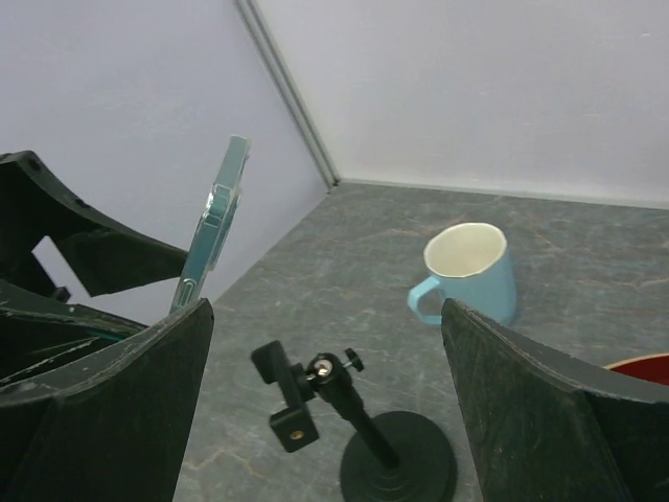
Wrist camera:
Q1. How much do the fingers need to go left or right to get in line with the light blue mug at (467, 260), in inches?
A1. 6.1 inches right.

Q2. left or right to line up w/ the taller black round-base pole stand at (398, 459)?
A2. Right.

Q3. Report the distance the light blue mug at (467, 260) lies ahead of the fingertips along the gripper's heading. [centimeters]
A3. 20.5 centimeters.

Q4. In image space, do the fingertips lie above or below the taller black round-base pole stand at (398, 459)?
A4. Above.

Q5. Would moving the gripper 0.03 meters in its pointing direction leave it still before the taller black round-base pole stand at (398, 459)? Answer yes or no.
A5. No.

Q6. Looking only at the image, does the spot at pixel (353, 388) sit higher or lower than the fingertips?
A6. Lower.

